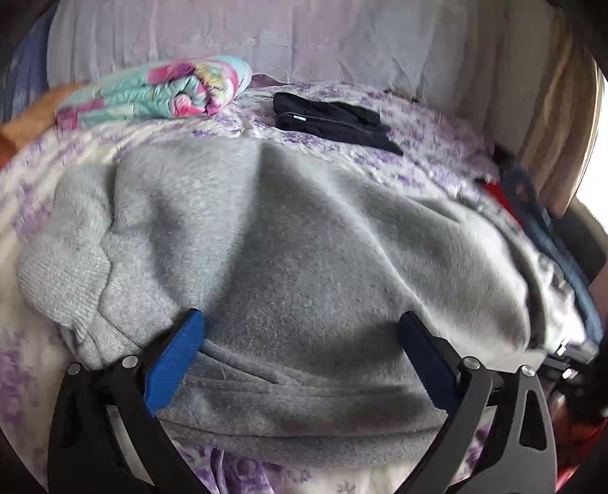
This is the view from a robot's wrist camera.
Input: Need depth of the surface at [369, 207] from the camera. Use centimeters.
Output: Looks like 14 cm.
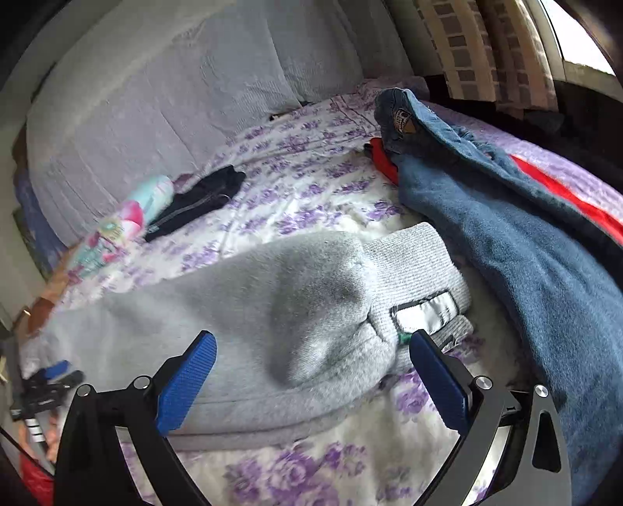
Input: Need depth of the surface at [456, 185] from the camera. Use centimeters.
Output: Looks like 18 cm.
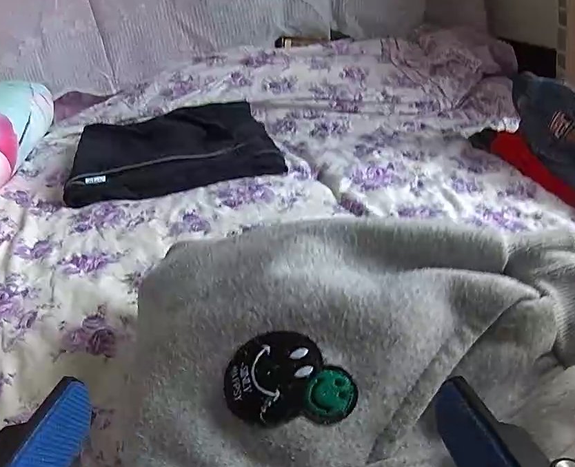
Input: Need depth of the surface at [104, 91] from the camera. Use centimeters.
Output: Looks like 78 cm.
